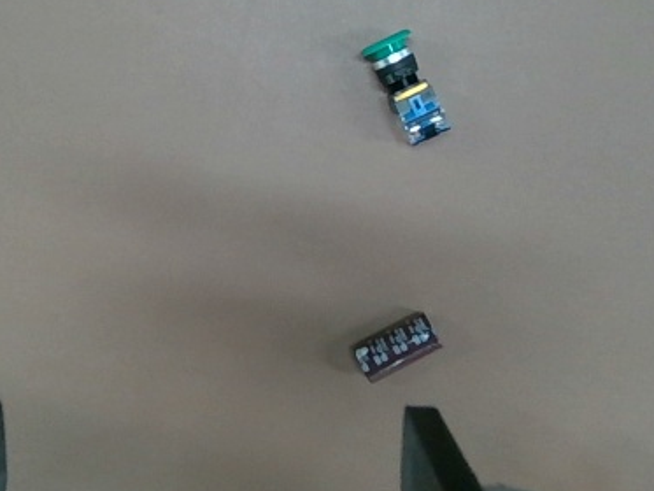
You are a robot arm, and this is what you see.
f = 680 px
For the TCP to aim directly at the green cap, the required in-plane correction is 11.2 cm right and 11.6 cm up.
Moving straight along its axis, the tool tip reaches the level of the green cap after 33.0 cm.
